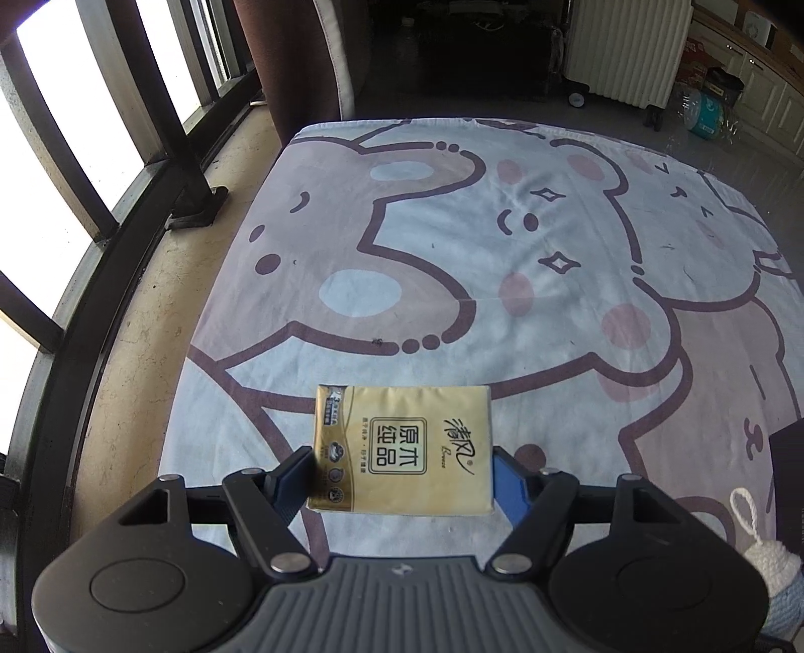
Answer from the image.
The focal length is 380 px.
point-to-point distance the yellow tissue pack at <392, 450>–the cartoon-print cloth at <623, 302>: 24.5 cm
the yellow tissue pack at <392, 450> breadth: 6.8 cm
